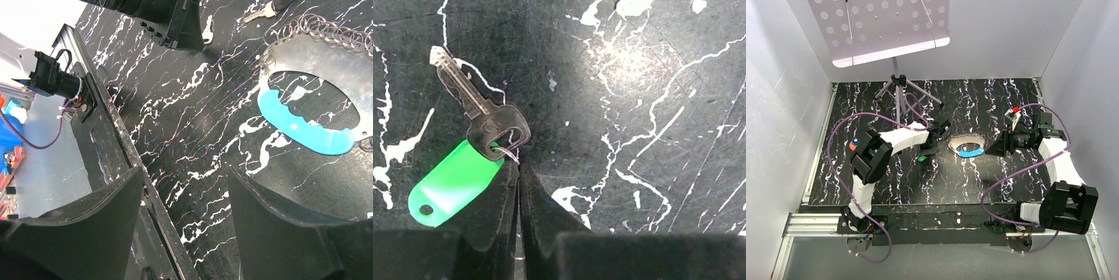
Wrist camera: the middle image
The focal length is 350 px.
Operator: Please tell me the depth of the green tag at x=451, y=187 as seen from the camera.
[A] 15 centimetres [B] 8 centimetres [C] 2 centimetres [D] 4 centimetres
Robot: A
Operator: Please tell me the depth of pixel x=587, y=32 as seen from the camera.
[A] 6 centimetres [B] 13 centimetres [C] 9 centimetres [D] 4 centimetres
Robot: B
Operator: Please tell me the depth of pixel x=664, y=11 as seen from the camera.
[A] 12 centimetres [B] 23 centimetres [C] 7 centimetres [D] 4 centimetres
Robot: A
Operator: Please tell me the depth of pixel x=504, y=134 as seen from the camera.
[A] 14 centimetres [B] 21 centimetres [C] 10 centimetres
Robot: A
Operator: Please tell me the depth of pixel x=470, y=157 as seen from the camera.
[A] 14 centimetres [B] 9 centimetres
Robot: A
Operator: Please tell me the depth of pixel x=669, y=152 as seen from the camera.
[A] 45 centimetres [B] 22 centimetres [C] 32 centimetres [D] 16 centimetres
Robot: D
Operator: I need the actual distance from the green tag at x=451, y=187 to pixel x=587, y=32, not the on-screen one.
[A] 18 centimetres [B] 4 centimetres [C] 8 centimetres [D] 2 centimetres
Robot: C
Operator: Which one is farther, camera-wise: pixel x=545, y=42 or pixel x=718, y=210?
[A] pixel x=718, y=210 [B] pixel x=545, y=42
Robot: A
